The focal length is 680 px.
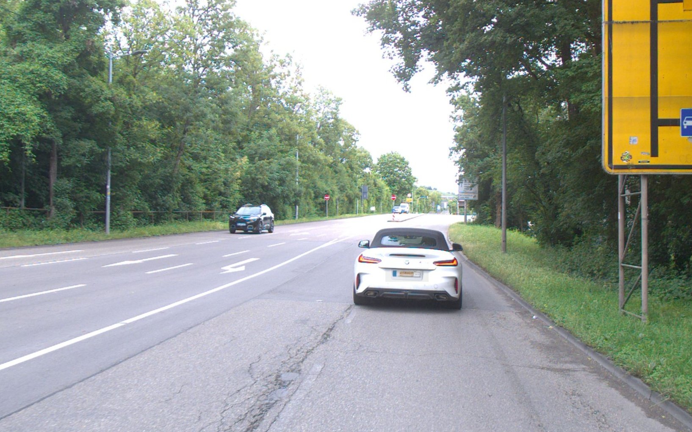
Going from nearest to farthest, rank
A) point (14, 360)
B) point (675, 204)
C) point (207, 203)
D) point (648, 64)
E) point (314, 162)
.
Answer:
point (14, 360) → point (648, 64) → point (675, 204) → point (207, 203) → point (314, 162)

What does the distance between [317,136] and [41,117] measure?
53.7 metres

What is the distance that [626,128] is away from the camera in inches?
370

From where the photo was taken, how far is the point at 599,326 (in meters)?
8.35

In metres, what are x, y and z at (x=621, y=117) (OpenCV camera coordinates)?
(3.78, -1.28, 9.41)

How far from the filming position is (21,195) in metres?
26.6

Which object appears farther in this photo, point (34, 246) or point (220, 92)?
point (220, 92)

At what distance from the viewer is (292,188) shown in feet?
204

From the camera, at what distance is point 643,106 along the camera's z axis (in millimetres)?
9384

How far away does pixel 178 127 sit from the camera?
3526 cm

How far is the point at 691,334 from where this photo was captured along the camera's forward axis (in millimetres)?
7428

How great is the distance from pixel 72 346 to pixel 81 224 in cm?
2408

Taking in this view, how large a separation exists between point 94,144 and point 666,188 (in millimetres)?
21221

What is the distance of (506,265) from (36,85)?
665 inches

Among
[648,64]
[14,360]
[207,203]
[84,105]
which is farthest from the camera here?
[207,203]

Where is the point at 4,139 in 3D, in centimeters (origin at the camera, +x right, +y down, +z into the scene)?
(-1128, -240, 2243)

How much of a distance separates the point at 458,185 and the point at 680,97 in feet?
191

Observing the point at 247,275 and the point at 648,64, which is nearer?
the point at 648,64

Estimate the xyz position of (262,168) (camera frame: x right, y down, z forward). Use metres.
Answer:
(-6.49, -3.56, 53.00)

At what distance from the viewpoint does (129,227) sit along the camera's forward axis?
32344 millimetres

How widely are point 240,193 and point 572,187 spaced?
124 ft

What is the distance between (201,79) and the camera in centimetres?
3675

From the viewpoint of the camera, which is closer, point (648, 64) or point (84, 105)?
point (648, 64)
